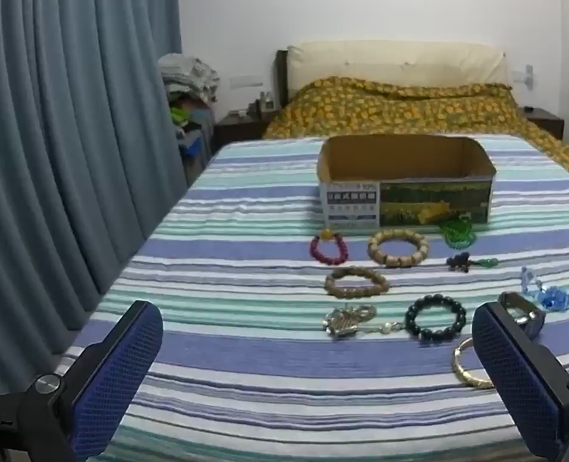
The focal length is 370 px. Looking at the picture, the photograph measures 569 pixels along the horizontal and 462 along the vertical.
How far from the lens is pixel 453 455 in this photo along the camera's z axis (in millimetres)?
245

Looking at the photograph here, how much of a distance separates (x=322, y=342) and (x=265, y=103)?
8.697 ft

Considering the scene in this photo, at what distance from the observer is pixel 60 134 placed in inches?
52.99

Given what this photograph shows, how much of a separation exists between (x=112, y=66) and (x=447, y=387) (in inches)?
78.30

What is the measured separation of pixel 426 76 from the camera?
232.7 centimetres

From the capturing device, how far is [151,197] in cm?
210.0

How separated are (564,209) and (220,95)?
8.915 ft

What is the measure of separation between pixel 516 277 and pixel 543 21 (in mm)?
2995

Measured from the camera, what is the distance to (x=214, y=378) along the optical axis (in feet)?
1.153

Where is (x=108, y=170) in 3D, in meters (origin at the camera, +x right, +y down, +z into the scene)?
(-0.923, -0.296, 1.751)

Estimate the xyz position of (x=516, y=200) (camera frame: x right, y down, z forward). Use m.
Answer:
(0.434, -0.051, 0.593)

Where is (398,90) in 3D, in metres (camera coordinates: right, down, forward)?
(0.782, -0.973, 2.333)

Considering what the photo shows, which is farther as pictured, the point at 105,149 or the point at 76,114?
the point at 105,149

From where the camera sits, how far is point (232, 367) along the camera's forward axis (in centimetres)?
36.4

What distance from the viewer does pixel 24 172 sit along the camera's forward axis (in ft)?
3.754

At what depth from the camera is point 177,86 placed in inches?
93.84

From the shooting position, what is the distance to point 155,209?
2149 millimetres

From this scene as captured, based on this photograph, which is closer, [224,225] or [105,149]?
[224,225]

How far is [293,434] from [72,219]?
5.159 feet

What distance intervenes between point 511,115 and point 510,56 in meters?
0.698

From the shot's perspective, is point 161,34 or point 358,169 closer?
point 358,169

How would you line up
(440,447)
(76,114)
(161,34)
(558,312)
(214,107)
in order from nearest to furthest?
(440,447), (558,312), (76,114), (161,34), (214,107)

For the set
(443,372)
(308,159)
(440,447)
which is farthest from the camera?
(308,159)
